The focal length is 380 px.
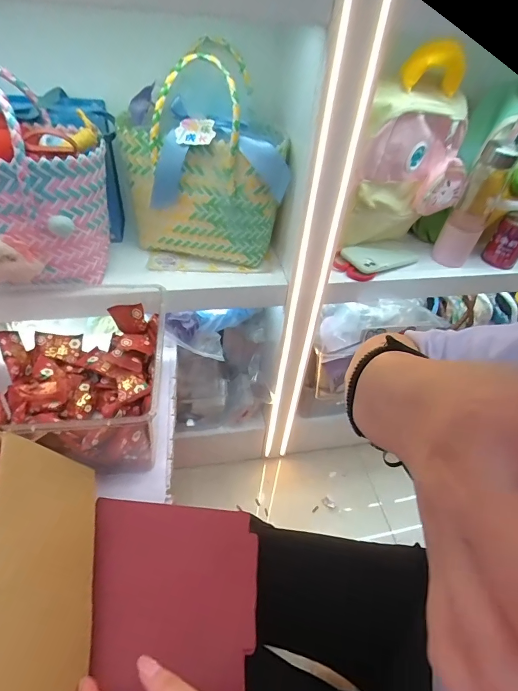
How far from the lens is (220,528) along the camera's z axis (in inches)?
17.72

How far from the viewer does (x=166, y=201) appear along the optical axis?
63.6 centimetres

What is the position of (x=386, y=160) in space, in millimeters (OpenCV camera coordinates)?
(207, -300, 623)

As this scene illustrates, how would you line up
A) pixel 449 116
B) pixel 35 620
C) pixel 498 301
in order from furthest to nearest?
pixel 498 301 > pixel 449 116 > pixel 35 620

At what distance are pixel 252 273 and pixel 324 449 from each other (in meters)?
0.63

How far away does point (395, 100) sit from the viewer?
554 mm

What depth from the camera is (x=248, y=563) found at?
0.42m

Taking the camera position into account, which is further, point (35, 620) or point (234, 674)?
point (234, 674)

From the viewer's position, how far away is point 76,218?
548mm

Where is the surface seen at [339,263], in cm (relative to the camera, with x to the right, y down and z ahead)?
(14.9, -15.3, 71.5)

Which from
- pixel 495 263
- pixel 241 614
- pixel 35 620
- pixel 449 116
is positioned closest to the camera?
pixel 35 620

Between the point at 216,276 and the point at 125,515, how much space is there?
406 mm

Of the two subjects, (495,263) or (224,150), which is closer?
(224,150)

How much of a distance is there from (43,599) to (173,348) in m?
0.45

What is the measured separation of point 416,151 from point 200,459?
885 mm

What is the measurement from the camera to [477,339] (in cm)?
31.7

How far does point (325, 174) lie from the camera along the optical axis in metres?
0.55

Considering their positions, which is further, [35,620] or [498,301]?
[498,301]

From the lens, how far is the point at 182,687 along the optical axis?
0.28 metres

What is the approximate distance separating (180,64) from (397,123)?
0.32 meters

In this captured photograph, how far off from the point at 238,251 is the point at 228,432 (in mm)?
506

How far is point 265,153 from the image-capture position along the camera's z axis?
1.829 ft

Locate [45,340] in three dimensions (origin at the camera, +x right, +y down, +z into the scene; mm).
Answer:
(-341, -8, 613)
